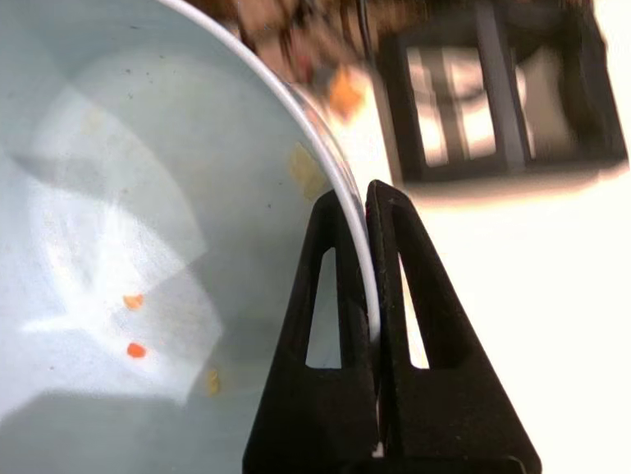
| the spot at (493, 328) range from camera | 28 cm |
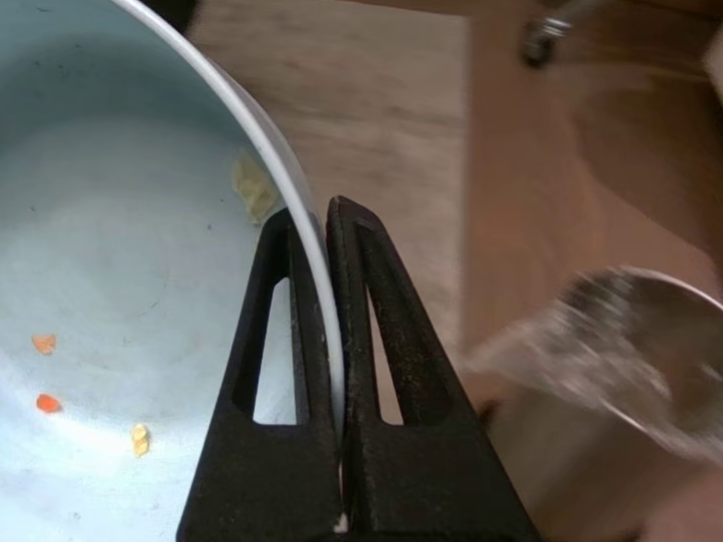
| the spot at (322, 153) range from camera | 124 cm |
